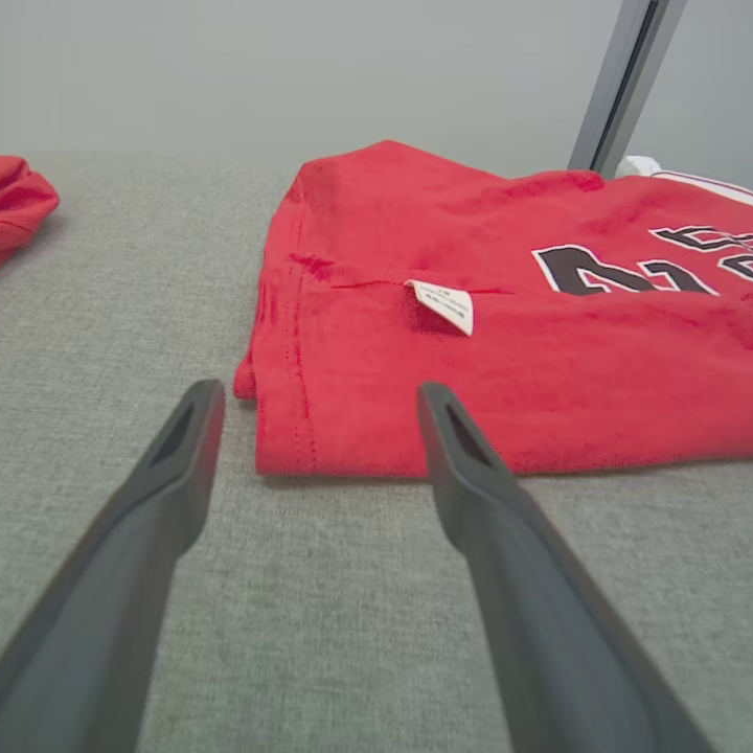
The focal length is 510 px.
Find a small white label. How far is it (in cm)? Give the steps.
Position in the image: (448, 301)
Edge pixels: (419, 280), (473, 318)
Span in pixels = sqrt((473 - 419)^2 + (318 - 280)^2) = 66 px
Actual span ≈ 2.6 cm
Depth = focal length * actual span / span in pixels = 510 * 2.6 / 66 = 20.1 cm
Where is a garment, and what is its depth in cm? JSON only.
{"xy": [717, 322], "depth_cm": 20.1}
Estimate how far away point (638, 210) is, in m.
0.289
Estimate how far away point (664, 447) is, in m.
0.164
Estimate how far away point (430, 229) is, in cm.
24.8
